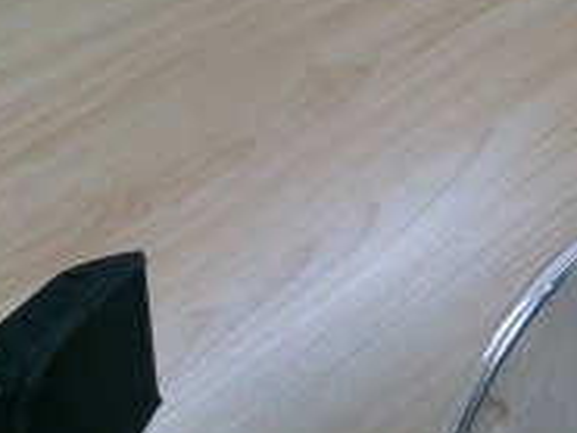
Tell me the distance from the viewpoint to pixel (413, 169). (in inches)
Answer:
11.5 in, roughly.
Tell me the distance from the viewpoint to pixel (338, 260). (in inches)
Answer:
10.7 in, roughly.
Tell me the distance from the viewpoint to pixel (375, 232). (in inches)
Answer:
10.9 in, roughly.
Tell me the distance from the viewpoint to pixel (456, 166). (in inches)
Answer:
11.5 in, roughly.
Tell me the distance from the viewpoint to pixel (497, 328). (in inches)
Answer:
9.8 in, roughly.
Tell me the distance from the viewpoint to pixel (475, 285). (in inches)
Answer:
10.3 in, roughly.
